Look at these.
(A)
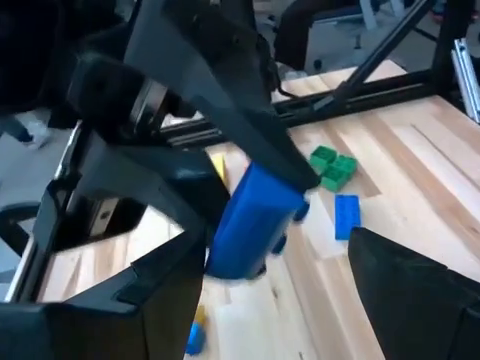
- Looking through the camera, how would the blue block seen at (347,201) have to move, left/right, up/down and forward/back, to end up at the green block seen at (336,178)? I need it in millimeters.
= 5 to the left, then 32 up, then 37 forward
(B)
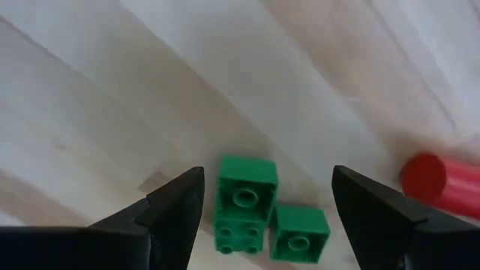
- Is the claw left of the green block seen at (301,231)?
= yes
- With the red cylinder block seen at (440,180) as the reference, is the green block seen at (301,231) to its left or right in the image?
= left
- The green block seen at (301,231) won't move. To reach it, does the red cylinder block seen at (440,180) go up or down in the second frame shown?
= down
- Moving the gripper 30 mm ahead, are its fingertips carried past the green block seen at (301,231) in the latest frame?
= yes
